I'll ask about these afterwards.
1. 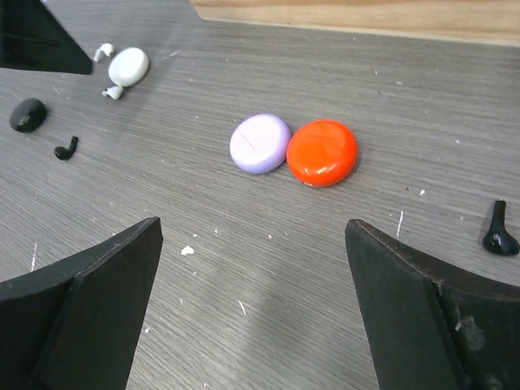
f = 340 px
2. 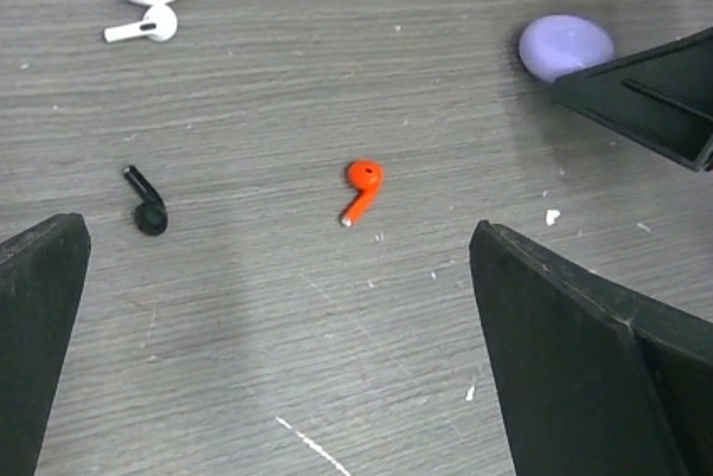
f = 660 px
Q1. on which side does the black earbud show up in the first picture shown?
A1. right

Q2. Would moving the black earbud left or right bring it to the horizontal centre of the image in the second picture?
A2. right

